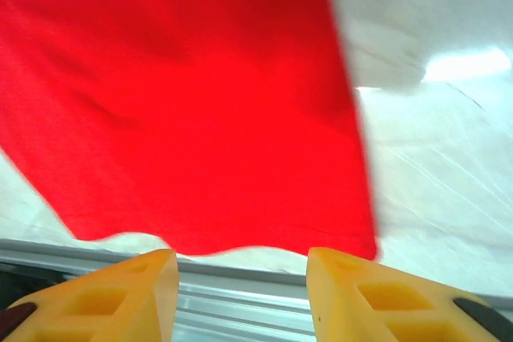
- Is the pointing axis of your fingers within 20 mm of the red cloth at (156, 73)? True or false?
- false
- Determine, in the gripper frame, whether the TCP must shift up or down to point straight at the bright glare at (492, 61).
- To aim directly at the bright glare at (492, 61), the end effector must shift, in its own frame, up.
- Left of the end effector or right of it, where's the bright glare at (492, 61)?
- To reach the bright glare at (492, 61), the hand has to go right.
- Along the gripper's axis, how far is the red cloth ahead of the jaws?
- The gripper's remaining advance to be level with the red cloth is 70 mm.
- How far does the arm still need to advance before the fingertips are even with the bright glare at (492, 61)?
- Only counting the approach direction, the bright glare at (492, 61) is forward of the fingertip plane by 32 mm.
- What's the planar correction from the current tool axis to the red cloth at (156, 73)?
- Aligning the claw with the red cloth at (156, 73) in the gripper's frame takes 35 mm left and 35 mm up.
